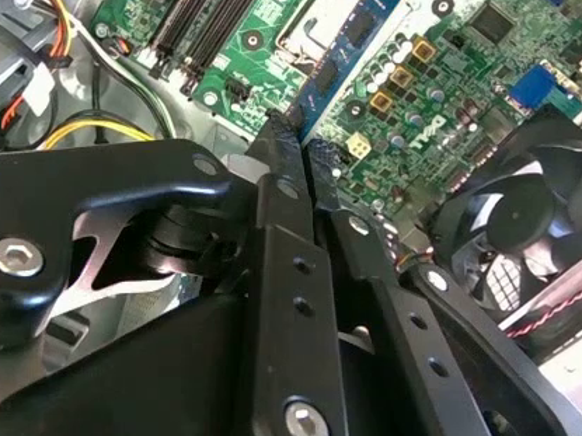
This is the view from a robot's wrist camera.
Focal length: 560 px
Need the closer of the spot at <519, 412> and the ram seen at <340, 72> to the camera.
spot at <519, 412>

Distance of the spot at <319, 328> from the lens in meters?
0.081

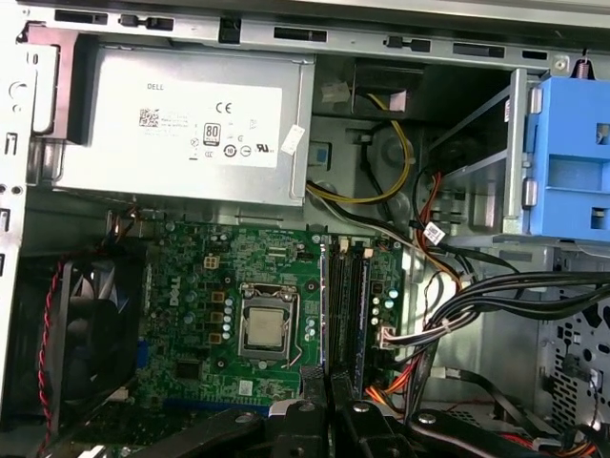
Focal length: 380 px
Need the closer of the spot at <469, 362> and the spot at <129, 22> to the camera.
spot at <129, 22>

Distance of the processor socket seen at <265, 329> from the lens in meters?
0.331

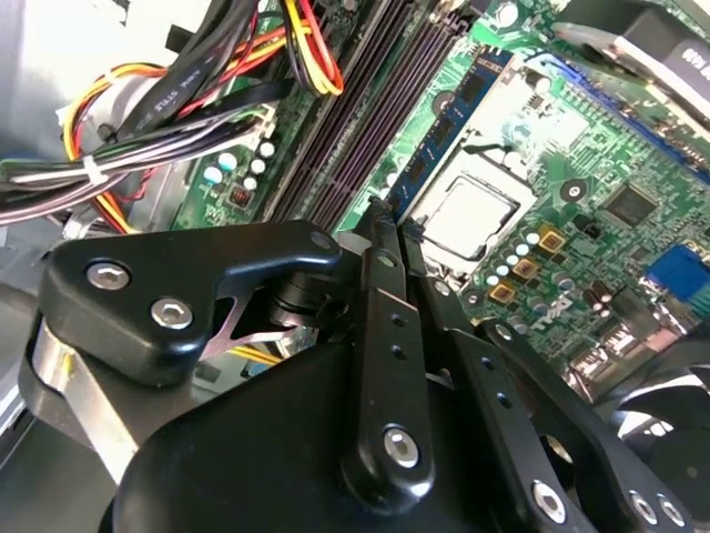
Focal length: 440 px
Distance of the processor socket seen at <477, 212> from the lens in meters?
0.204

